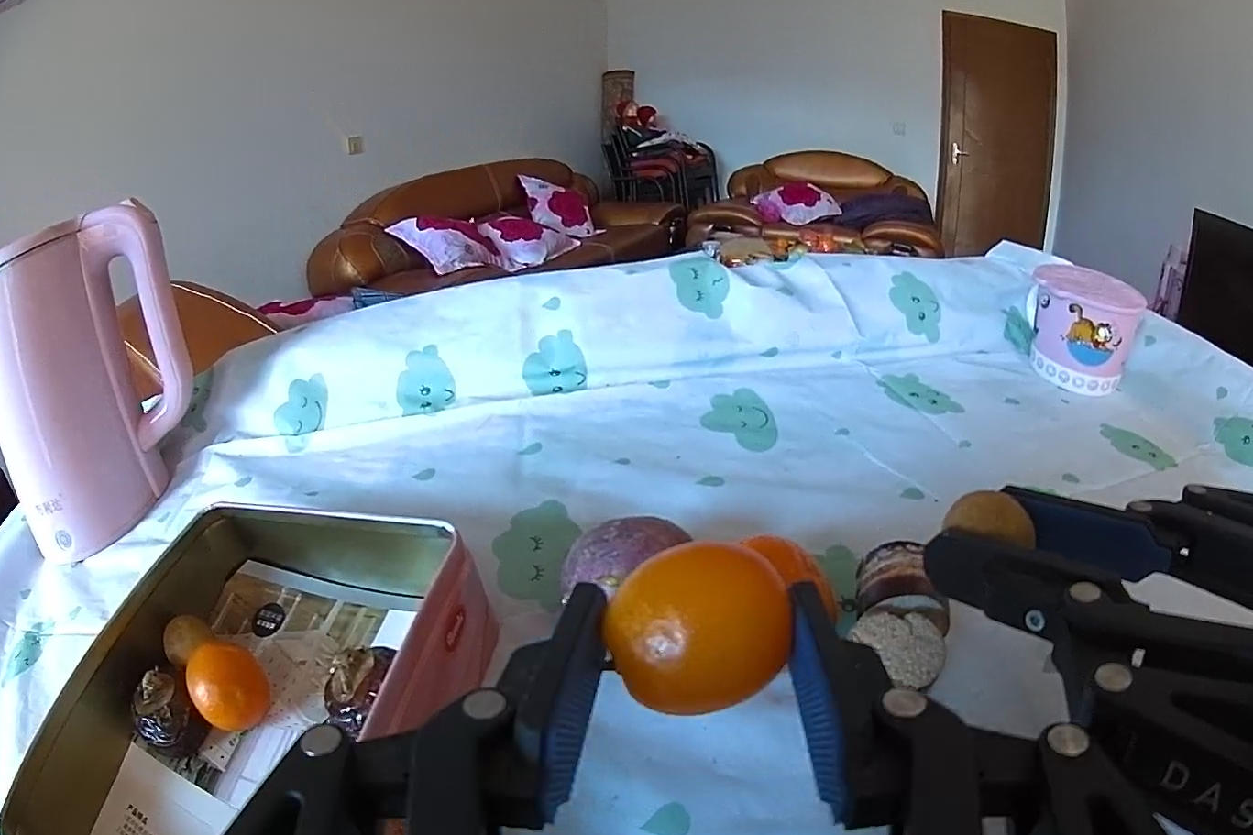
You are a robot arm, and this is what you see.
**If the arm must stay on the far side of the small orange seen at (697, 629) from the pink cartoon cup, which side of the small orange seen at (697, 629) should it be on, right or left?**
left

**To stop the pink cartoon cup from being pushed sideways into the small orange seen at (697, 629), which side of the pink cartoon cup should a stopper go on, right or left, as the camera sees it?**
left

